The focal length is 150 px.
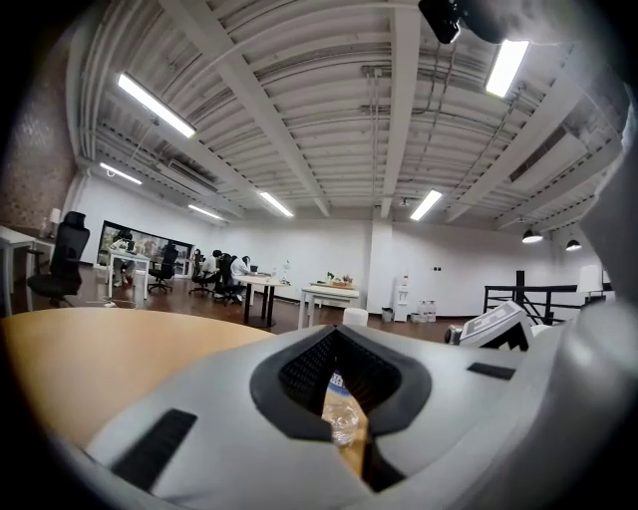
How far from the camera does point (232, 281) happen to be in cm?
263.4

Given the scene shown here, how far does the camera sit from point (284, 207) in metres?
3.07

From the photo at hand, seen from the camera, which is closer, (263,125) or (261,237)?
(263,125)

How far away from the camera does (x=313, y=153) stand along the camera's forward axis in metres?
2.15

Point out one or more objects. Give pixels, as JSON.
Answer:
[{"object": "bottle", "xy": [341, 419]}]

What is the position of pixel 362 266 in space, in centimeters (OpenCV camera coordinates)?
(88.6, 37.1, 360.7)

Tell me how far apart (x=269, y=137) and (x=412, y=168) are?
88.38 inches

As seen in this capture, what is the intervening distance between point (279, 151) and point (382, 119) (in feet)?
4.61

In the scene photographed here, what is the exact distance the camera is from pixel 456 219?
129.91 inches

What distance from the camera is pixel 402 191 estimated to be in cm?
286.7

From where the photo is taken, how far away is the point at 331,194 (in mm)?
3375

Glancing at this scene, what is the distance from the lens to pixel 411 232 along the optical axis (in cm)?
350.4

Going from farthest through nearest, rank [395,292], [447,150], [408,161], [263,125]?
[395,292] > [408,161] > [447,150] > [263,125]

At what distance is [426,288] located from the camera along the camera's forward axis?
3.24 metres

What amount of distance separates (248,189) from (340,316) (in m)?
3.34

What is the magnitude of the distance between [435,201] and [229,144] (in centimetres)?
349.6

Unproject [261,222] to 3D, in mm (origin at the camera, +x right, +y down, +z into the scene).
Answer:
(-1901, -851, 4186)

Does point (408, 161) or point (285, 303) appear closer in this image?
point (408, 161)
